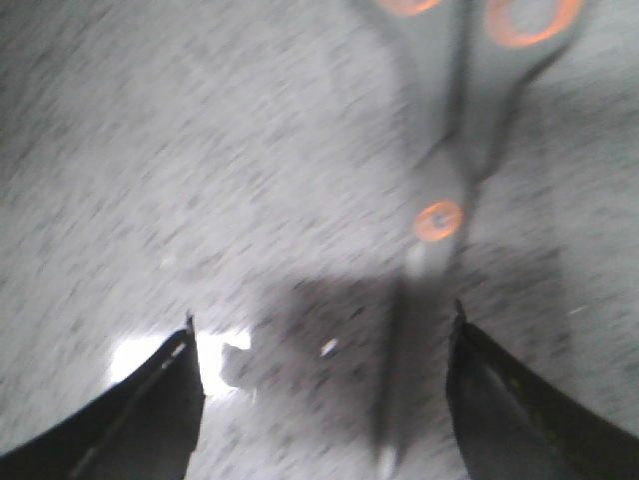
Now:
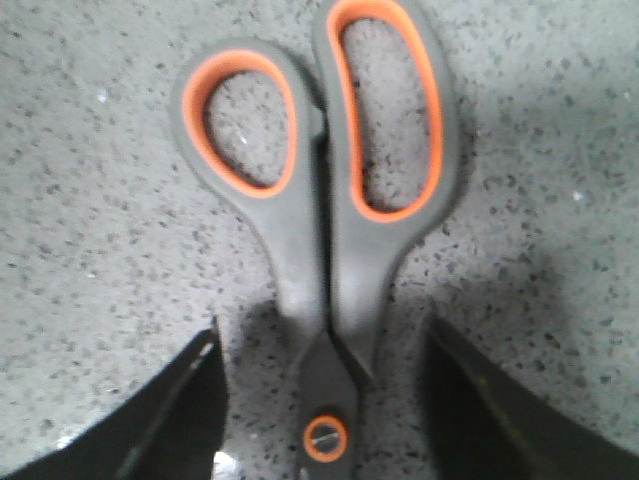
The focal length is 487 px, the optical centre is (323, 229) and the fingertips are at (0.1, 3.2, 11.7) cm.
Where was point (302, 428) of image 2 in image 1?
[416, 212]
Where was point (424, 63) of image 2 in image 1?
out of view
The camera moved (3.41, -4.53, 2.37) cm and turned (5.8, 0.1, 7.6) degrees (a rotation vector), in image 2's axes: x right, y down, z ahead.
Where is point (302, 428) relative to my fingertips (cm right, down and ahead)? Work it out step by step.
In image 1: (416, 212)
Lens distortion: small
With the camera's turn undone = (416, 212) rotated by (-5.8, -0.1, -7.6) degrees = (415, 249)
Parallax in y = 249 - 428 = -179 px
Pixels from centre = 249 - 229 = 20 px
Depth = (focal length · move down - pixels from centre · move ahead) / parallax = (487 · (-4.53) - 20 · 2.37) / (-179) = (-2206.11 - 47.4) / (-179) = -2253.51 / (-179) = 12.6 cm
Right of the camera = (x - centre x) · depth / focal length = (302 - 323) · 12.6 / 487 = -0.5 cm
Down from the camera = (y - centre y) · depth / focal length = (428 - 229) · 12.6 / 487 = 5.1 cm
Offset = (right, down, depth) - fingertips = (-0.5, 5.1, 12.6) - (0.1, 3.2, 11.7) = (-0.6, 1.9, 0.9) cm
Would closing now pinch that exact spot? no
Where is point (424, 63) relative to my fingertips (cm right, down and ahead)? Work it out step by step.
In image 1: out of view, so can't triangulate
Depth by eye ≈ 13.7 cm
Right of the camera = (x - centre x) · depth / focal length = (424 - 323) · 13.7 / 487 = 2.8 cm
Down from the camera = (y - centre y) · depth / focal length = (63 - 229) · 13.7 / 487 = -4.7 cm
Offset = (right, down, depth) - fingertips = (2.8, -4.7, 13.7) - (0.1, 3.2, 11.7) = (2.7, -7.9, 2.0) cm
Would closing now pinch that exact spot? no
